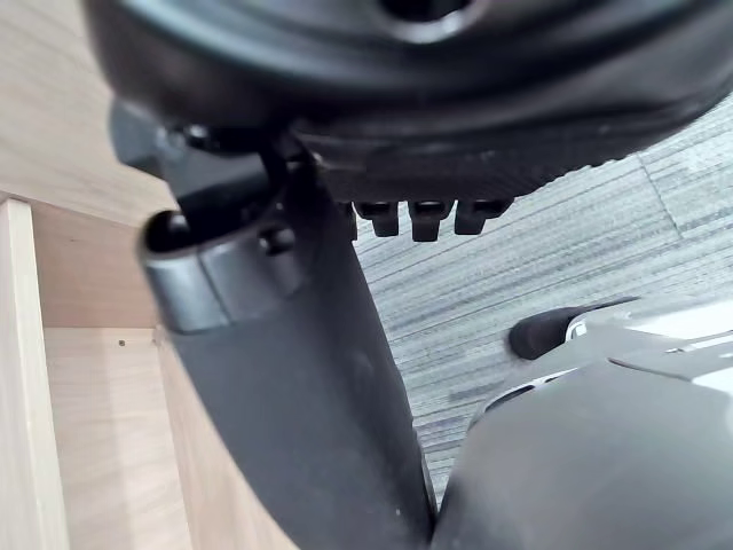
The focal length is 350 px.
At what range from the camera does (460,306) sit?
601mm

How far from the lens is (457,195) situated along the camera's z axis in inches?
2.92

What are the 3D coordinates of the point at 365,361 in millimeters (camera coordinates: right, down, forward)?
(-2, 17, 70)

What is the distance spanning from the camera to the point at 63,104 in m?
0.250

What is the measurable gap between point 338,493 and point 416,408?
0.575m

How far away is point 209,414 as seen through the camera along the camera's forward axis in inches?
2.48

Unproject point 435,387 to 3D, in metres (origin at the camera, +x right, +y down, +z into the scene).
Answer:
(0.107, 0.189, 0.602)

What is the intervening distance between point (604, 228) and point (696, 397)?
527mm

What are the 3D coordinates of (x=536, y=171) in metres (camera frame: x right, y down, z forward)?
(0.030, -0.020, 0.064)

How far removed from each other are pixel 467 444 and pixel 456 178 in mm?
101

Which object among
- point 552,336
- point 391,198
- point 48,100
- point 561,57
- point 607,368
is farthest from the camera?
point 552,336

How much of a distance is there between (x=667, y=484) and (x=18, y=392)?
1.309ft

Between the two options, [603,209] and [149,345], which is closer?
[603,209]

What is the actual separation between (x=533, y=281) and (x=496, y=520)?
53.0 cm

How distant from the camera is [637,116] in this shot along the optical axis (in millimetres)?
54

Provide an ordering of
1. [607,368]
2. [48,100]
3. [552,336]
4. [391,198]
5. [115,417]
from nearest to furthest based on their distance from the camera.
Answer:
[391,198]
[607,368]
[48,100]
[552,336]
[115,417]

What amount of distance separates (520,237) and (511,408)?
0.500 meters

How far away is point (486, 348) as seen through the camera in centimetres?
57.8

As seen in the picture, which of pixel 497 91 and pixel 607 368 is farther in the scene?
pixel 607 368

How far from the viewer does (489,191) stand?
73mm

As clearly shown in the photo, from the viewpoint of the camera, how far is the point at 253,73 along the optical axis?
0.145ft

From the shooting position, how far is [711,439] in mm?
78

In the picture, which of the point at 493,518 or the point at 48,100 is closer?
the point at 493,518
